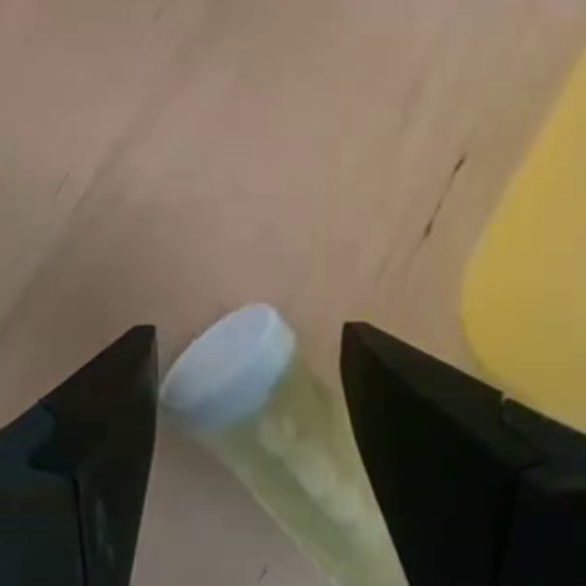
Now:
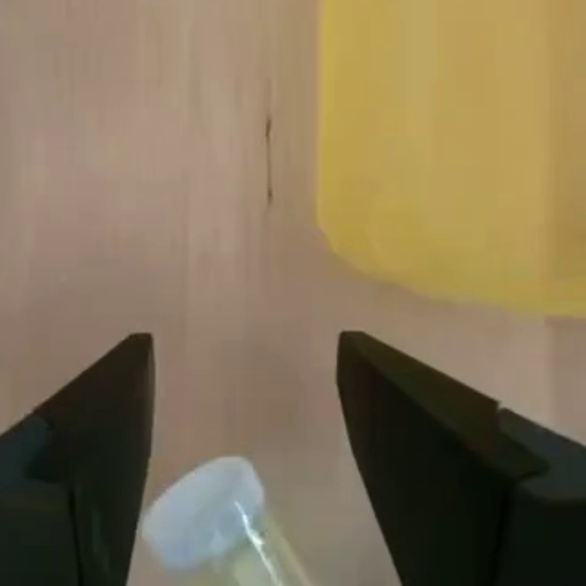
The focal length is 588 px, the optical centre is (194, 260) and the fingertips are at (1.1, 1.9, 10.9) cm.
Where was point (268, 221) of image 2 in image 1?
[409, 266]
